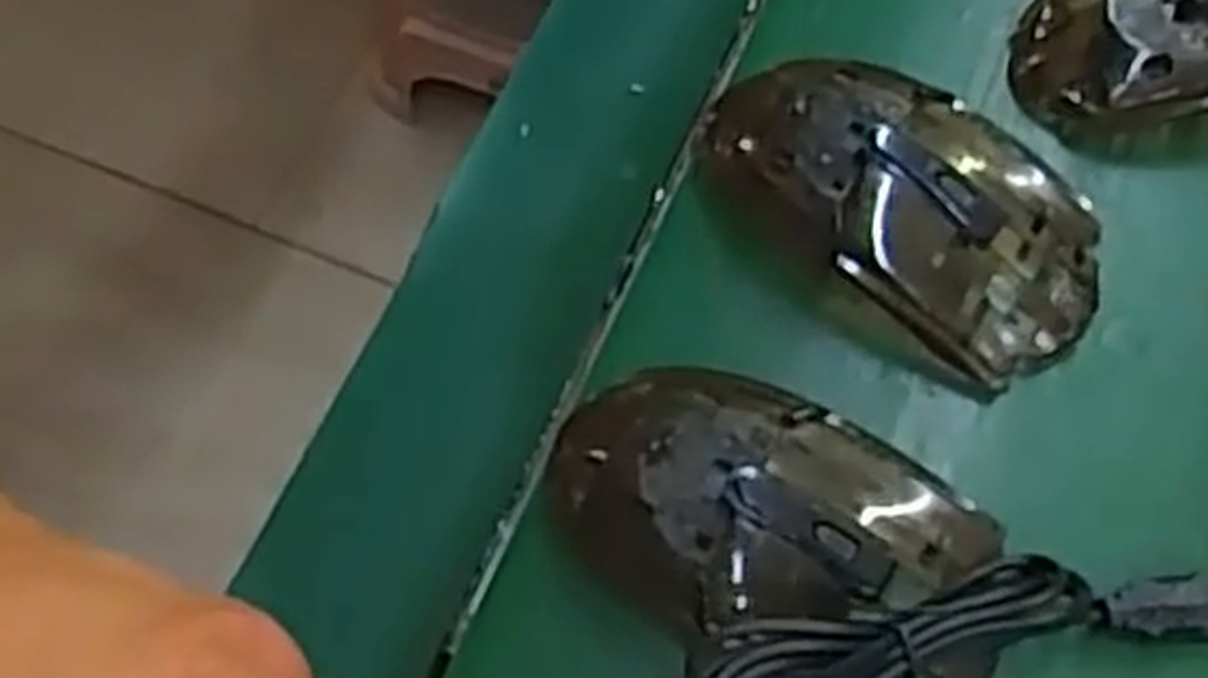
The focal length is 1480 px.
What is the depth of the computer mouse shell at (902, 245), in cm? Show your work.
Edges: (744, 76), (1083, 335)
Real span ≈ 11.1 cm
Span in the image = √((1083 − 744)² + (335 − 76)²) = 427 px
Depth = focal length × real span / span in the image = 1480 × 11.1 / 427 = 38.5 cm
